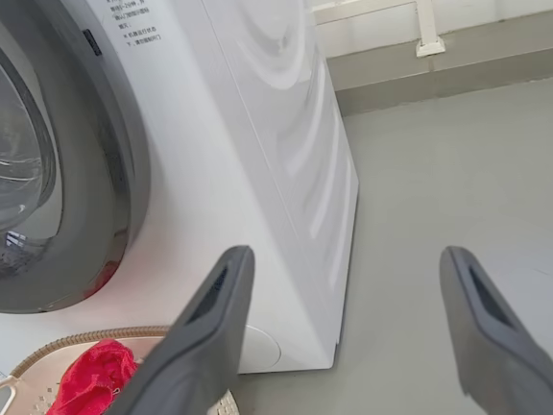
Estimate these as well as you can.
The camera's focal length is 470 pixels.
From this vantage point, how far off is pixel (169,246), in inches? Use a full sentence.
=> The camera's distance to pixel (169,246) comes out to 21 inches.
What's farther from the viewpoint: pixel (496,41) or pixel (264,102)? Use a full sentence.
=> Comparing how far pixel (496,41) and pixel (264,102) are from the camera, the farther is pixel (496,41).
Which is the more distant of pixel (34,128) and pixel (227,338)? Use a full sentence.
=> In this photo, of pixel (34,128) and pixel (227,338), the more distant one is pixel (34,128).
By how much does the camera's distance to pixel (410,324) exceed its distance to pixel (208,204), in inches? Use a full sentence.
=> Subtracting the depth of pixel (208,204) from that of pixel (410,324) gives 8 inches.
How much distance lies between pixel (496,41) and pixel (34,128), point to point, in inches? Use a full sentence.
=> The distance from pixel (496,41) to pixel (34,128) is 47 inches.
